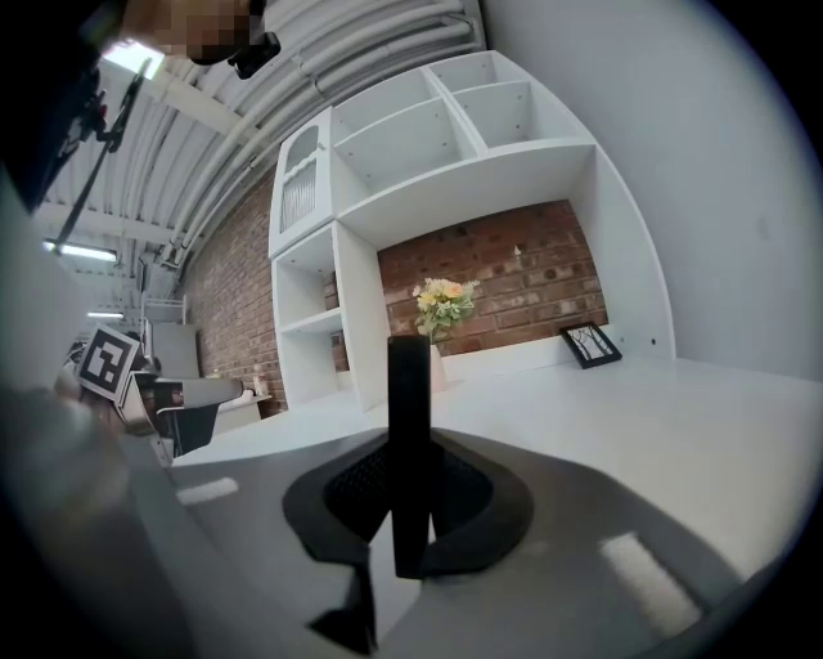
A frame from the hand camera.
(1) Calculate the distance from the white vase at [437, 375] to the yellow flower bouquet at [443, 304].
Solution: 18 centimetres
